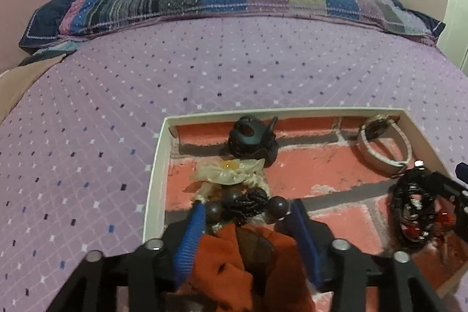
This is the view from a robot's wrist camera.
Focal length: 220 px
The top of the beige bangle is 3.7cm above the bed.
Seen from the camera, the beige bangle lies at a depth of 23.0cm.
